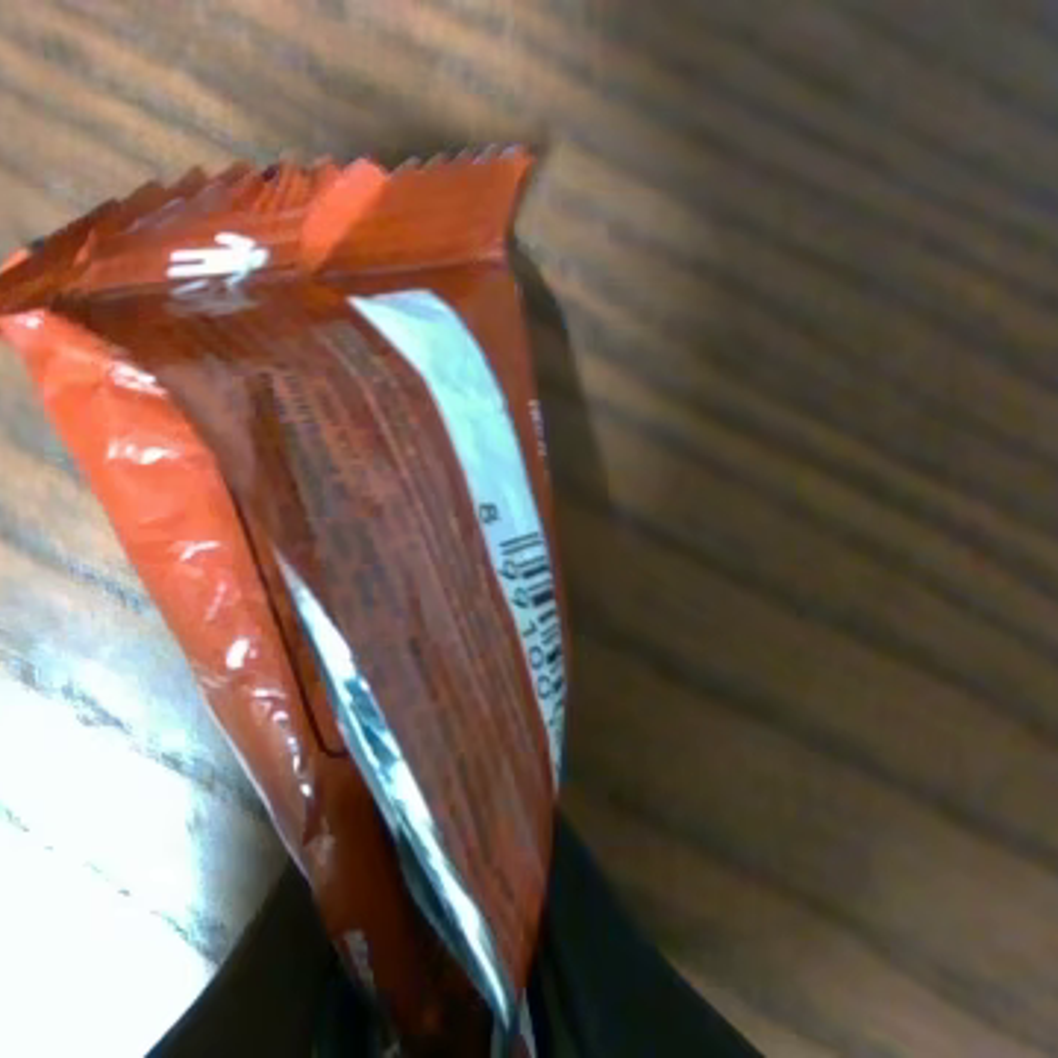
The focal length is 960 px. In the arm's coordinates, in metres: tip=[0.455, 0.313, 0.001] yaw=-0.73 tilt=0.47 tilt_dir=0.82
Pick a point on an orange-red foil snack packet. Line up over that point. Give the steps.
Orange-red foil snack packet: at (260, 324)
Where the gripper would land: (409, 875)
Gap right in the picture ~ -0.012 m
Gap up in the picture ~ 0.050 m
Picture right, in the arm's axes = (cos(yaw), sin(yaw)) = (cos(-0.73), sin(-0.73)) = (0.745, -0.667)
Picture up, in the arm's axes = (-sin(yaw), cos(yaw)) = (0.667, 0.745)
Move = gap right * picture right + gap up * picture up = -0.012 * (0.745, -0.667) + 0.050 * (0.667, 0.745) = (0.024, 0.045) m
Goal = tip + move = (0.455, 0.313) + (0.024, 0.045) = (0.479, 0.358) m
Length of the move = sqrt(0.024**2 + 0.045**2) = 0.051 m
Already lined up (within 0.02 m)? 0.051 >= 0.02, so no
